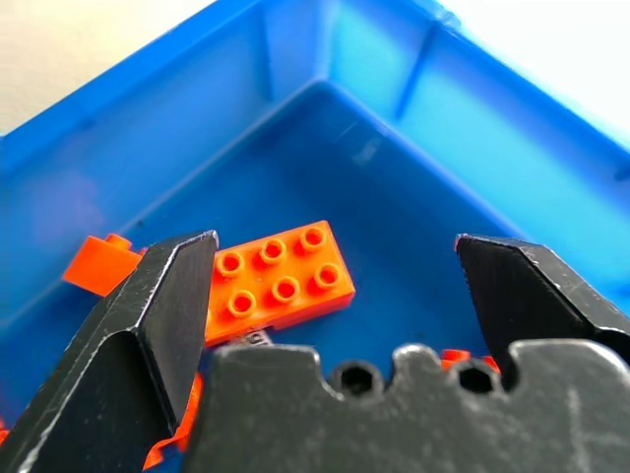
What's the distance from my viewpoint to the spot at (120, 169) (cm)? 13.2 centimeters.
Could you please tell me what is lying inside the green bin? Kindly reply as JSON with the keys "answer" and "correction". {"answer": "Orange plastic toy bricks are lying inside it.", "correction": "The bin is blue, not green."}
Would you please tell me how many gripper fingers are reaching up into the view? There are two gripper fingers, one on the left and one on the right.
Give the depth of the spot at (428, 301) relative to the camera. I need it in cm. 15.3 centimeters.
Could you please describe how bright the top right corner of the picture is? The top right corner is very bright and looks washed out to nearly pure white.
Estimate the camera's range to the flat orange six-stud plastic brick at (280, 281). I need it in cm. 12.8 centimeters.
What is the distance between the camera and the spot at (302, 175) (cm)? 17.4 centimeters.
